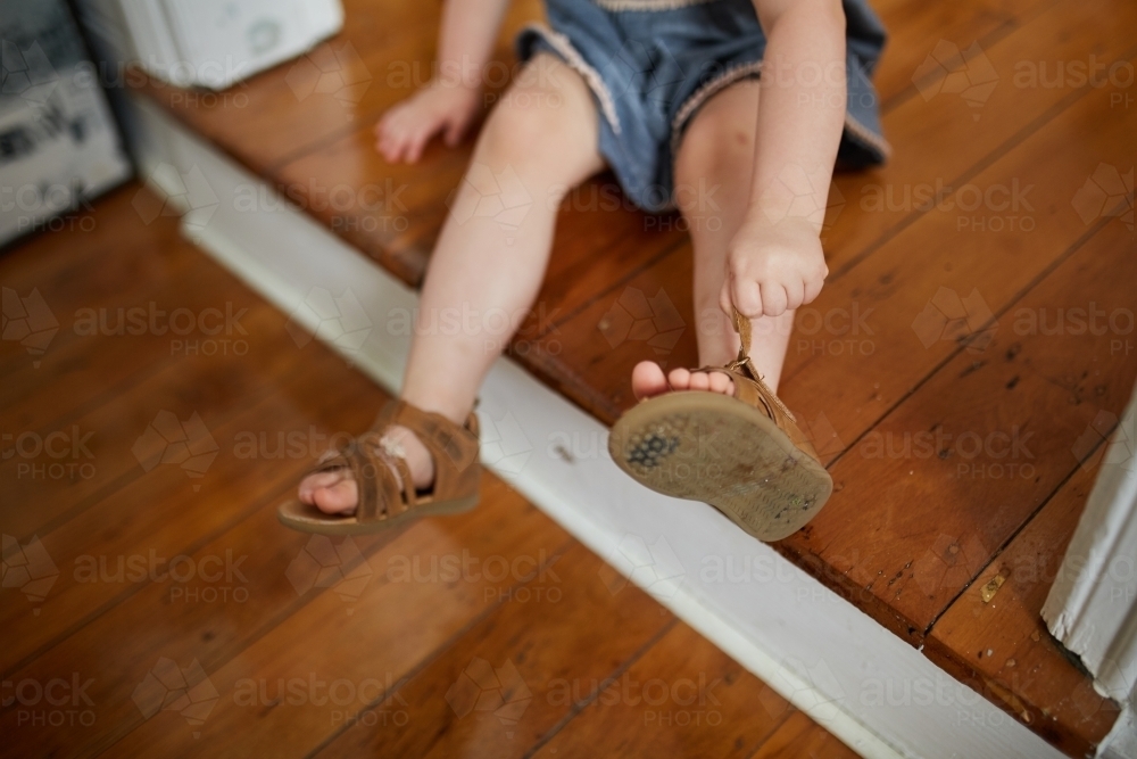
> Please report the distance between the lens and the brown leather sandal seen at 727,450.
35.6 inches.
